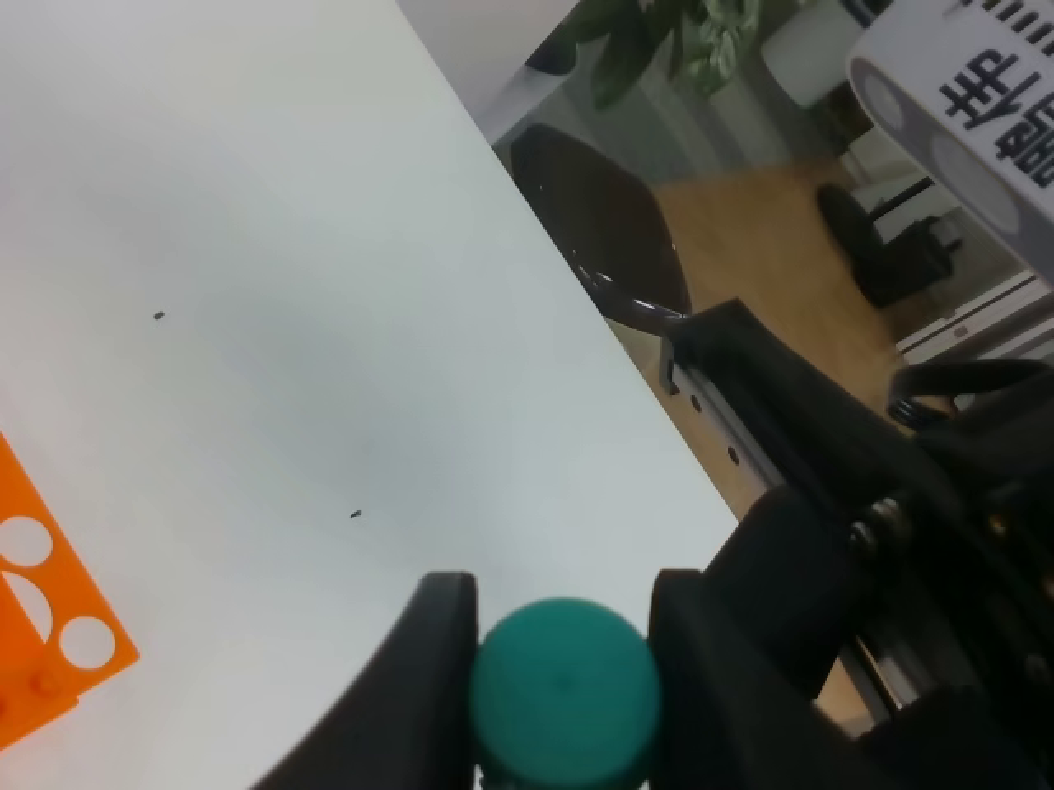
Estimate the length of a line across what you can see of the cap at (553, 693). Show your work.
Physical span ~ 2.0 cm
Edge pixels: (470, 693), (659, 693)
Apparent span = 659 - 470 = 189 px
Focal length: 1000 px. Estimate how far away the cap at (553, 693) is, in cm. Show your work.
Distance = focal length * physical span / apparent span = 1000 * 2.0 / 189 = 10.6 cm
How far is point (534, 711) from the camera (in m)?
0.102
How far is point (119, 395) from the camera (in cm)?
32.2
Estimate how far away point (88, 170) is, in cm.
35.6
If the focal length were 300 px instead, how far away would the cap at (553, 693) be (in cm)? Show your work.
Distance = focal length * physical span / apparent span = 300 * 2.0 / 189 = 3.2 cm
